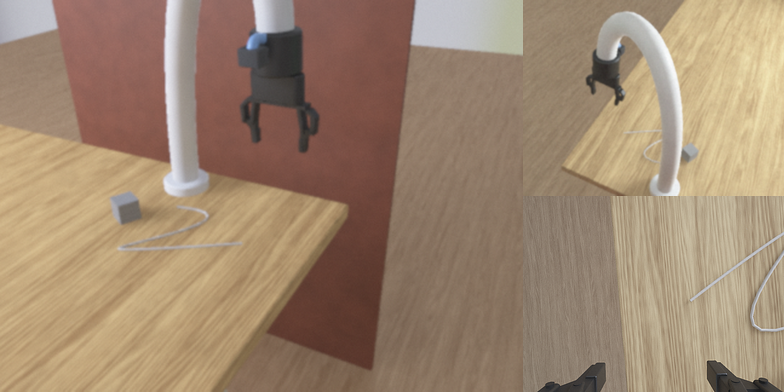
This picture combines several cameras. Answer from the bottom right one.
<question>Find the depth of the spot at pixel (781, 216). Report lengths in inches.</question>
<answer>11.9</answer>
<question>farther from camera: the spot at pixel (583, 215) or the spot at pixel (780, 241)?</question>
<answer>spot at pixel (583, 215)</answer>
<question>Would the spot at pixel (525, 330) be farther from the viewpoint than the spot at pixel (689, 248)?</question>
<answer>Yes.</answer>
